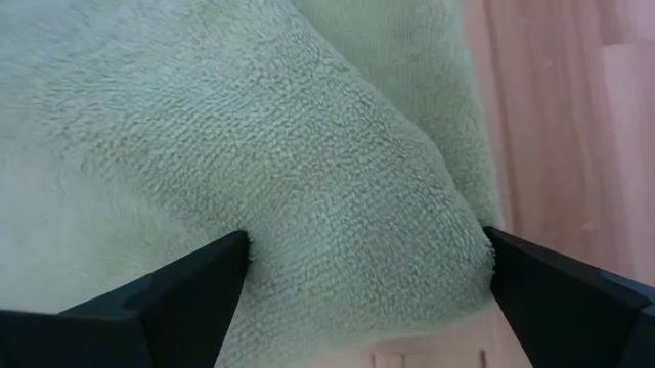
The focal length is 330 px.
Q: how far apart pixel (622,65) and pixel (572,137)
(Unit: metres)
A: Somewhere around 0.028 metres.
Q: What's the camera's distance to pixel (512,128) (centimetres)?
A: I'd say 11.1 centimetres.
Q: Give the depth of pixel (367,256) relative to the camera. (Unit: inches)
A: Depth: 4.0 inches.
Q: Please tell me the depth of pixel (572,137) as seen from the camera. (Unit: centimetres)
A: I'd estimate 10.9 centimetres.
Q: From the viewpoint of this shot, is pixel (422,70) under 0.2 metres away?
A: Yes.
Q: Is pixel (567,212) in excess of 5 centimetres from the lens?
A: Yes.
